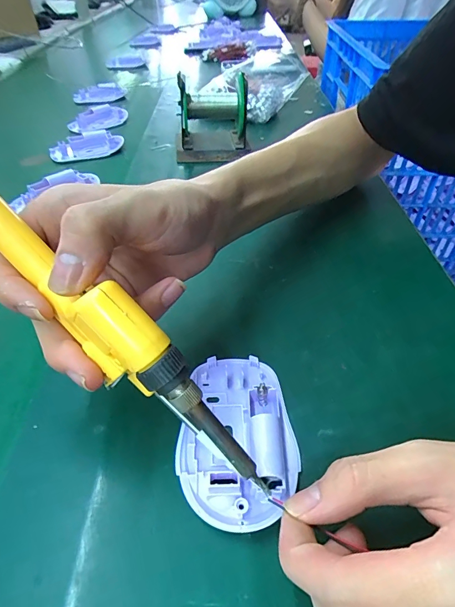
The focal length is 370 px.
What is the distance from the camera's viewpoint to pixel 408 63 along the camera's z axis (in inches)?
11.60

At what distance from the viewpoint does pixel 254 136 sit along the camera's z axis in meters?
0.538

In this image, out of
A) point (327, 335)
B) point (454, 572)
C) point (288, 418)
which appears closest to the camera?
point (454, 572)

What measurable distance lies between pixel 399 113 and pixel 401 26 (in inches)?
27.98

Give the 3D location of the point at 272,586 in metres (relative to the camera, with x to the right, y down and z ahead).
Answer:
(0.019, 0.120, 0.156)

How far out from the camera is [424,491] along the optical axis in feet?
0.475

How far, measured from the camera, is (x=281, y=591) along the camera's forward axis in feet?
0.508

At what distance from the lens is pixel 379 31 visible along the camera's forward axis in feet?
2.664

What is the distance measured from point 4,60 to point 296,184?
82.4 cm

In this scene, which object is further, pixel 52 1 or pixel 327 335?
pixel 52 1

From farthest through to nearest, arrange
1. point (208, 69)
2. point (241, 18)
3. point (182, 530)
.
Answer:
point (241, 18)
point (208, 69)
point (182, 530)

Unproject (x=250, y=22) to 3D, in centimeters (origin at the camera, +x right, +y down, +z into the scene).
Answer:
(7.8, -95.1, 124.2)

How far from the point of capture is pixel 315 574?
12.5 centimetres

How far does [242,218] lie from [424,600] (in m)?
0.205

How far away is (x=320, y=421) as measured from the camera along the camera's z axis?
209 millimetres

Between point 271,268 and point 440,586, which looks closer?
point 440,586

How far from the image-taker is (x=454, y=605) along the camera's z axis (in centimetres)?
10.2

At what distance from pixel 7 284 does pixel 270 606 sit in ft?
0.562

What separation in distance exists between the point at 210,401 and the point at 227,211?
0.115 meters

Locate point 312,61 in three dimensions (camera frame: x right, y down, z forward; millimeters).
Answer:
(536, -1531, 2326)

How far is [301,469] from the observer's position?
0.189 m

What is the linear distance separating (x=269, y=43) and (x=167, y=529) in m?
1.101

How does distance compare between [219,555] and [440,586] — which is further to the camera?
[219,555]
